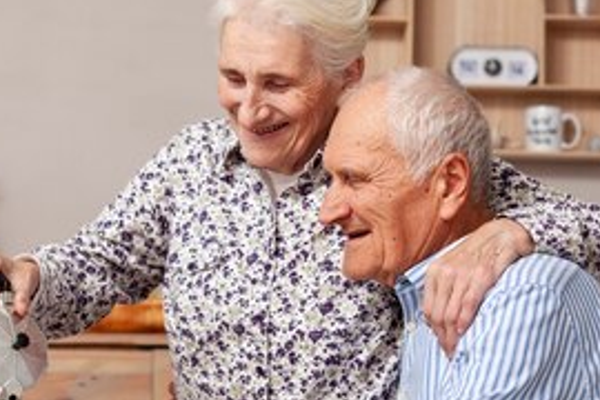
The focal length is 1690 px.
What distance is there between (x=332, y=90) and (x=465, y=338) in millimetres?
556

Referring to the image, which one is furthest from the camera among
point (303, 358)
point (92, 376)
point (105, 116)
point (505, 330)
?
point (105, 116)

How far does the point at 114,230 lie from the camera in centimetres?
224

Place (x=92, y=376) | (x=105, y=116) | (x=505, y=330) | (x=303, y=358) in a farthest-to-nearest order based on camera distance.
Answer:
(x=105, y=116) → (x=92, y=376) → (x=303, y=358) → (x=505, y=330)

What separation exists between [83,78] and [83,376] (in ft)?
3.24

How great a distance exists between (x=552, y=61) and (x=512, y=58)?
0.14 metres

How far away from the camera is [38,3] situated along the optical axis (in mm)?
4181

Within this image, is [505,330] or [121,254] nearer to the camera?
[505,330]

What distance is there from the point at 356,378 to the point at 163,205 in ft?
1.25

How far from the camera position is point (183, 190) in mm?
2214

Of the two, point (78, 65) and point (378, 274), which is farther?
point (78, 65)

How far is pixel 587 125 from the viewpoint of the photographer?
422cm

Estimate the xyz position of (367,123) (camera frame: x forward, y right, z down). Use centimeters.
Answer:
(183, 7, -8)

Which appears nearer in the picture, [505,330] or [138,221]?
[505,330]

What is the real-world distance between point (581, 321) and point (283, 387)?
1.55ft

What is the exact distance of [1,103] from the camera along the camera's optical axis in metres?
4.15

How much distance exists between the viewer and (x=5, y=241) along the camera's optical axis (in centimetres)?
412

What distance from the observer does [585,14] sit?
417cm

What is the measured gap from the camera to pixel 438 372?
6.00ft

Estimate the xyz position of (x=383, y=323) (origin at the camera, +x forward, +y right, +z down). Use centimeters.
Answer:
(204, 10, 15)

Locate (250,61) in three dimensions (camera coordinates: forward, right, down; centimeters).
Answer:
(211, -6, -17)

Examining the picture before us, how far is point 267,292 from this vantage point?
6.81ft

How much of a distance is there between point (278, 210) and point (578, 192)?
223cm
